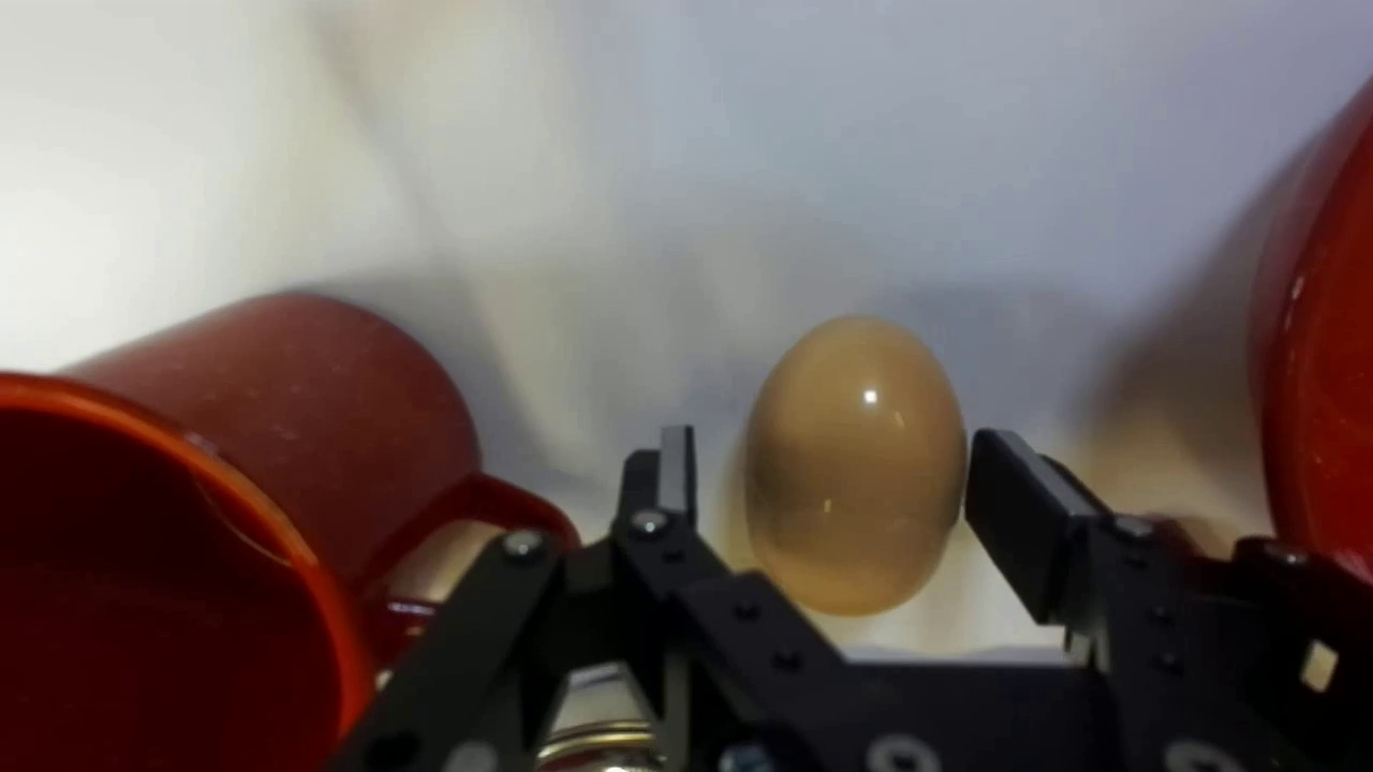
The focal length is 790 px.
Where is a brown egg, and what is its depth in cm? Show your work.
Position in the image: (854, 466)
Edge pixels: (854, 316), (854, 617)
Apparent span = 617 - 316 = 301 px
True span: about 6.4 cm
Depth = focal length * true span / apparent span = 790 * 6.4 / 301 = 16.8 cm
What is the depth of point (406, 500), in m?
0.15
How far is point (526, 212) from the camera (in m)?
0.17
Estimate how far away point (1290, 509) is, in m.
0.13
